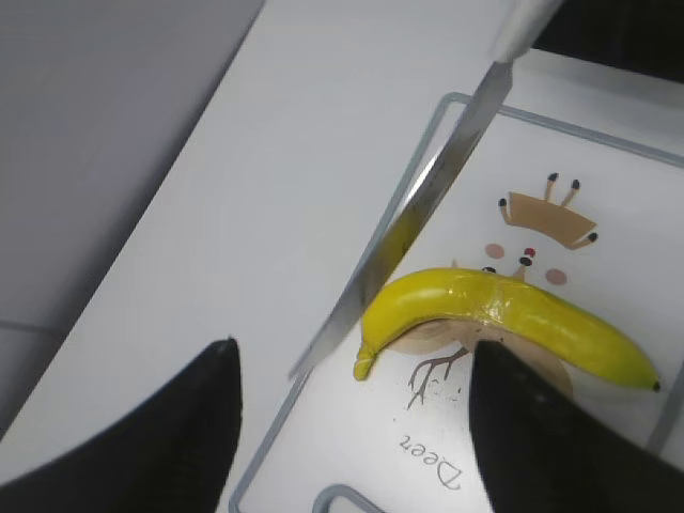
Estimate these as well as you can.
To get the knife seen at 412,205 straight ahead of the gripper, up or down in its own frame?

down

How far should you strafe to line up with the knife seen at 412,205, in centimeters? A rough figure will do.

right 5

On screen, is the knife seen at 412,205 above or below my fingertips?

above

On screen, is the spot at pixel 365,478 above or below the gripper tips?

below

